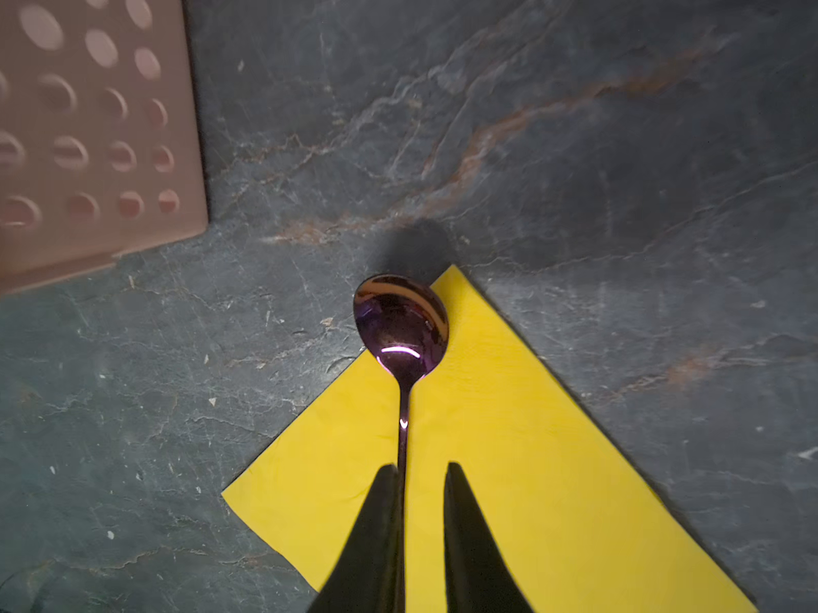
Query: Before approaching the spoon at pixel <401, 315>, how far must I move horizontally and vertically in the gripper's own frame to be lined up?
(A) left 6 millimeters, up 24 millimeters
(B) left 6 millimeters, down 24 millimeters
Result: (A)
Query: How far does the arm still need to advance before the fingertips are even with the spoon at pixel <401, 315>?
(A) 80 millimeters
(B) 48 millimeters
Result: (B)
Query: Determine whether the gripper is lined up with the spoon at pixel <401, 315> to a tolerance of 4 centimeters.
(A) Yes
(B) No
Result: (A)
